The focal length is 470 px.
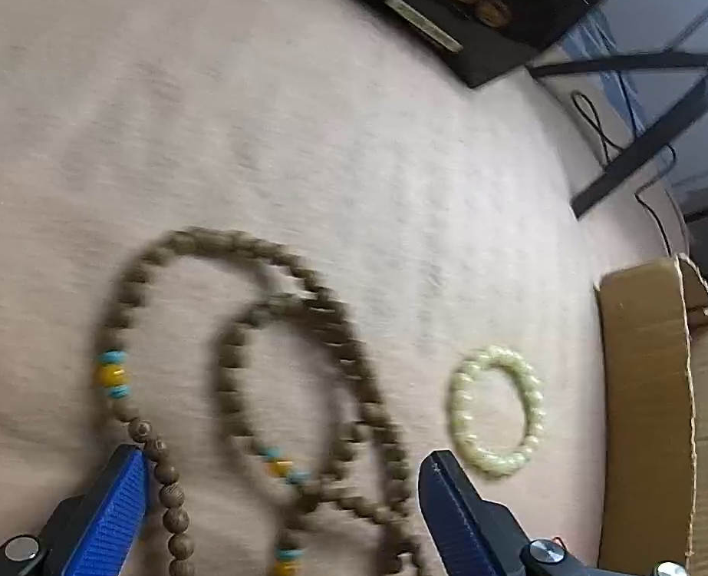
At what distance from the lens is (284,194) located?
155mm

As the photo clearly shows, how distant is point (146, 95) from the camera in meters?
0.134

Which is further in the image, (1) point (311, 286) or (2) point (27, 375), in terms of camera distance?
(1) point (311, 286)

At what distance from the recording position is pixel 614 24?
4.229ft

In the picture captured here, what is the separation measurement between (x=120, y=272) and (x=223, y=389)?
0.141 ft

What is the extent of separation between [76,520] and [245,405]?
0.059 meters

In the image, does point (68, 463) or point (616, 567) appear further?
point (616, 567)

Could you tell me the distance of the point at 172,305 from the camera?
0.121 meters

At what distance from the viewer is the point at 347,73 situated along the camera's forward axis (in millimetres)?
195

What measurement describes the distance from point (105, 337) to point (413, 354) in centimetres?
10.5

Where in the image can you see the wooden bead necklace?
(281, 479)

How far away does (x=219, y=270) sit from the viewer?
13.3cm

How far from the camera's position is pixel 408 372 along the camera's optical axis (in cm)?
16.5

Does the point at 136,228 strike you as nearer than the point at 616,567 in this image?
Yes

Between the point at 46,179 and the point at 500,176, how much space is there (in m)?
0.217

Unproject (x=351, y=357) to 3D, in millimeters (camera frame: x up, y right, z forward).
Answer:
(-22, -1, 147)

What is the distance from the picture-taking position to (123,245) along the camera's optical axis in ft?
0.385

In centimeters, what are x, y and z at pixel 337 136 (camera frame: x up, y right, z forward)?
(5.9, -0.5, 17.8)
